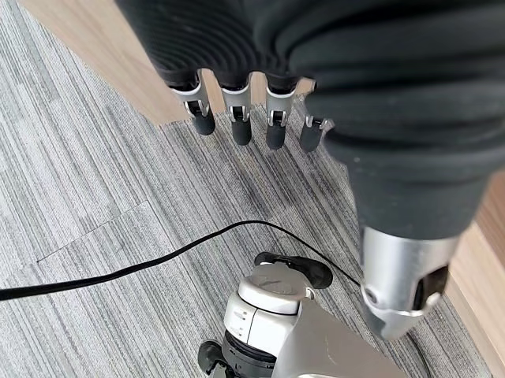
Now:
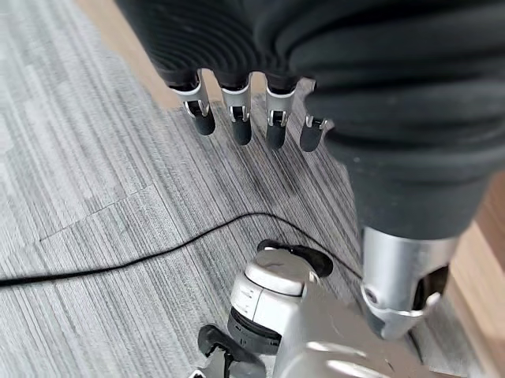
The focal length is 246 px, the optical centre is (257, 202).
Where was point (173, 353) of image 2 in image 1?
[174, 371]
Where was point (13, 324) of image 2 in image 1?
[15, 346]
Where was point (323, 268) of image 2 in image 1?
[322, 279]
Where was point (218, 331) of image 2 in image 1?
[219, 348]
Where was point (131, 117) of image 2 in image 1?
[123, 134]
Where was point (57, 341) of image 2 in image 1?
[59, 361]
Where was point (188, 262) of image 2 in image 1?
[185, 278]
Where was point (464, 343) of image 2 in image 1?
[470, 351]
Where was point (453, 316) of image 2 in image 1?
[458, 324]
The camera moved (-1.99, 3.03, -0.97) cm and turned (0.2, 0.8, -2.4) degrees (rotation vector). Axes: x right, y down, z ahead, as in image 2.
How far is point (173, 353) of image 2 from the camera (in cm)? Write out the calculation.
Match in image 1: (174, 371)
Lens distortion: small
Without the rotation = (174, 371) rotated by (-0.2, -0.8, 2.4) degrees = (163, 369)
Parallax in y = 369 - 353 = 16 px
Pixels from centre = 369 - 202 = 167 px
Depth = (focal length * move down - pixels from centre * move ahead) / parallax = (246 * 3.03 - 167 * (-0.97)) / 16 = (745.38 - (-161.99)) / 16 = 907.37 / 16 = 56.7 cm
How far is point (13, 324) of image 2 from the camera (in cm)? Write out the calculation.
Match in image 1: (15, 346)
Lens distortion: small
Without the rotation = (15, 346) rotated by (-0.2, -0.8, 2.4) degrees = (2, 339)
Parallax in y = 339 - 324 = 15 px
Pixels from centre = 339 - 202 = 137 px
Depth = (focal length * move down - pixels from centre * move ahead) / parallax = (246 * 3.03 - 137 * (-0.97)) / 15 = (745.38 - (-132.89)) / 15 = 878.27 / 15 = 58.6 cm
